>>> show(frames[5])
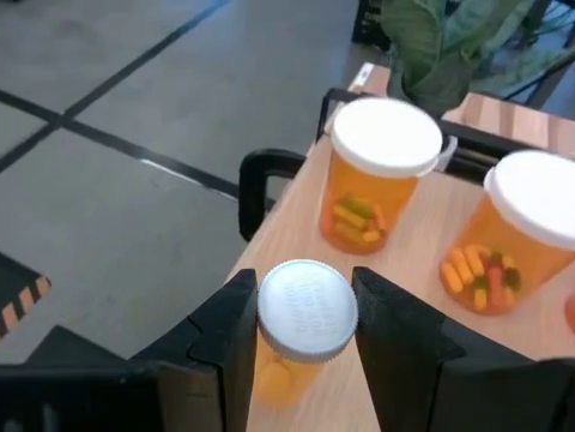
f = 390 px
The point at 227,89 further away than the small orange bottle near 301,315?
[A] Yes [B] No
A
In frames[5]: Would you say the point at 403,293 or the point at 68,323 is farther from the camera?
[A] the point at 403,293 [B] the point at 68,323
B
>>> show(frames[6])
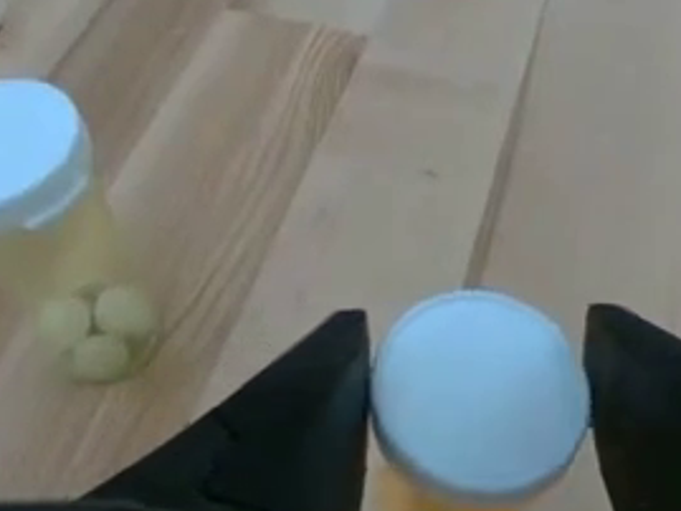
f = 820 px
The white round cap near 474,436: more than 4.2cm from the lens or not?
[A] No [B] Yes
B
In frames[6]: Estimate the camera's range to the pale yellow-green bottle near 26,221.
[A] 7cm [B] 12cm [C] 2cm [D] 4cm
B
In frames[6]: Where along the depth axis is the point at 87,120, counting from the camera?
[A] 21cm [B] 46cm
A
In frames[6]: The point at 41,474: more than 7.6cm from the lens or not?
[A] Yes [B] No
A
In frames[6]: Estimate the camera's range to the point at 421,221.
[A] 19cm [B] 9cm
A
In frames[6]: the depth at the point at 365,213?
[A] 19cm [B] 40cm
A
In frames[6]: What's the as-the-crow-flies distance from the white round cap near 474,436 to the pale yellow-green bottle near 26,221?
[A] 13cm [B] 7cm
B
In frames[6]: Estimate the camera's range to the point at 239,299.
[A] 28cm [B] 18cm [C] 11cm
B
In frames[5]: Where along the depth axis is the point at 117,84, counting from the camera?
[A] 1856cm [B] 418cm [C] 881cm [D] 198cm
D
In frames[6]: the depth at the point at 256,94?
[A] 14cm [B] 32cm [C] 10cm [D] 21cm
D
